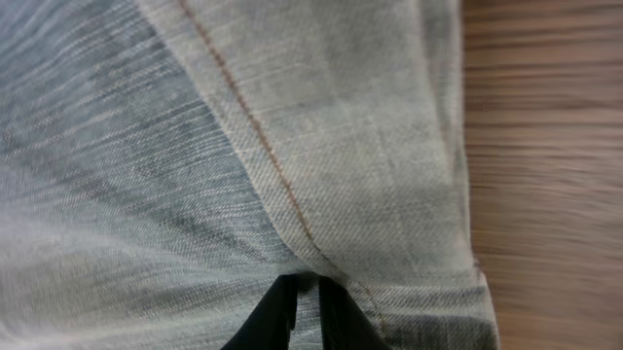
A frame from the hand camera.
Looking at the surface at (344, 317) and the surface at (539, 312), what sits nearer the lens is the surface at (344, 317).
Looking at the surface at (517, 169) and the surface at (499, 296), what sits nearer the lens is the surface at (517, 169).
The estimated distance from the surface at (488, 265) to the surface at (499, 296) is 1.3 cm.
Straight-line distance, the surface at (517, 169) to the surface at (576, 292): 4.3 cm.
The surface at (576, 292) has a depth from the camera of 8.0 cm.
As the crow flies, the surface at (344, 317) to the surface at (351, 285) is 3.0 cm.
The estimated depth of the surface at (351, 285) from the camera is 9.5 cm.
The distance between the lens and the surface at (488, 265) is 8.1 cm.
